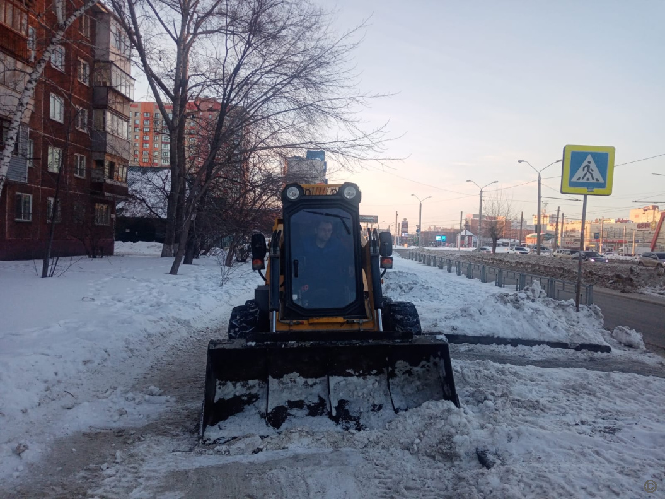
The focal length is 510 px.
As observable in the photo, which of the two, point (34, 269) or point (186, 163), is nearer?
point (34, 269)

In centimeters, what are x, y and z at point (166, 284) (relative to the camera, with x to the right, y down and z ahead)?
(-515, 108, 1580)

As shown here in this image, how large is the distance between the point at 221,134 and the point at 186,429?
48.7ft

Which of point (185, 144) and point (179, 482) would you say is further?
point (185, 144)

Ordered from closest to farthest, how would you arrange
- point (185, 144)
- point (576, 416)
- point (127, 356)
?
point (576, 416) → point (127, 356) → point (185, 144)

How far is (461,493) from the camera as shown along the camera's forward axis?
3793 millimetres

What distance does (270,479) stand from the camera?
4195 mm

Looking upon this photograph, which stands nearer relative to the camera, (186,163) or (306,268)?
(306,268)

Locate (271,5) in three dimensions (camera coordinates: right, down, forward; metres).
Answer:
(-1.99, -7.92, 16.56)

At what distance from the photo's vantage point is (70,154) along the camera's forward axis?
21.5 metres

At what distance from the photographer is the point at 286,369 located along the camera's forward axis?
5.48 metres

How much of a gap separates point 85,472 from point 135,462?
394 millimetres

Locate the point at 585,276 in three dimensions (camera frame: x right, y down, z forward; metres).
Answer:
(13.79, 1.48, 27.77)

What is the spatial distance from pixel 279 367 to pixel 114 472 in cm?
184

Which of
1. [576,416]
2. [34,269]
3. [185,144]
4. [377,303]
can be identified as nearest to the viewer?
[576,416]

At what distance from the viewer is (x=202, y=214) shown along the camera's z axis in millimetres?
22359

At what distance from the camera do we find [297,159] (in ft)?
63.3

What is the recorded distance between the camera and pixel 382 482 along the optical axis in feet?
13.5

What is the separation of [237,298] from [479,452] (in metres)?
12.6

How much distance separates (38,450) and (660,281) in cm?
2717

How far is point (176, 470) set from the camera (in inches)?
171

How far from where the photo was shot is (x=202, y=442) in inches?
188

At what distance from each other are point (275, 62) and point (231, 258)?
1018 cm
